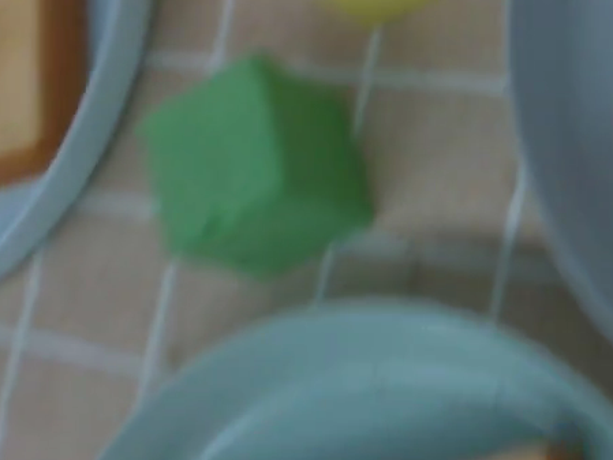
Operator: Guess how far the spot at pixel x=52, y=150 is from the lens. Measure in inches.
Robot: 13.9 in
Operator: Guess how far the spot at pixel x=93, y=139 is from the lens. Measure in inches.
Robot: 13.7 in
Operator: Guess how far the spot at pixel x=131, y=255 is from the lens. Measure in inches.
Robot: 13.9 in
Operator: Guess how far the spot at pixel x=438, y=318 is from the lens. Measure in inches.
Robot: 10.3 in
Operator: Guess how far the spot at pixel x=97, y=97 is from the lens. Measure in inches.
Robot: 13.4 in
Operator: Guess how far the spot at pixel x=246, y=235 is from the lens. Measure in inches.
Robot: 11.4 in
